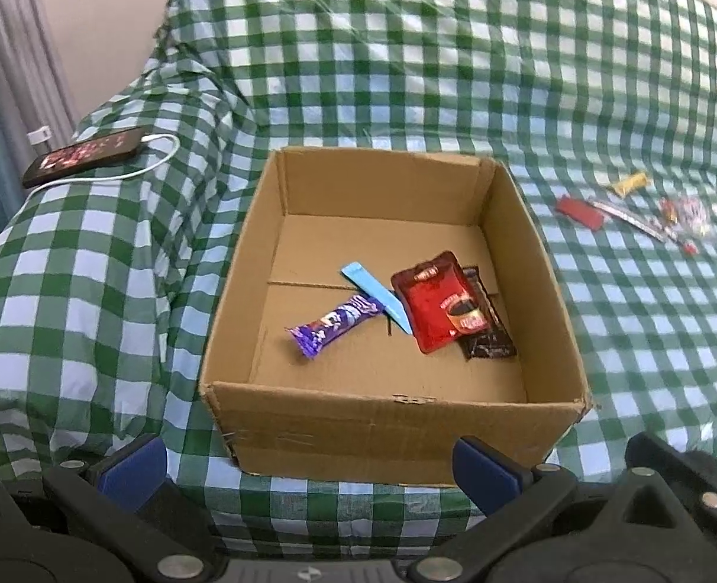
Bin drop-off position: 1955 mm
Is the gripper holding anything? No, the gripper is open and holding nothing.
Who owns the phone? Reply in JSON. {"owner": null, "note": "can't tell from the photo"}
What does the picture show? An open cardboard box with a few colourful packets inside sits on a green-and-white checked cover, with a phone on a cable to the left and small items to the right.
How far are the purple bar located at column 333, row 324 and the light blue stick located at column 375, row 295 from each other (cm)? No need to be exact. 8 cm
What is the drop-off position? The drop-off position is 1955 mm.
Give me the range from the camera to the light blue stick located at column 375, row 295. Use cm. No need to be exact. 47 cm
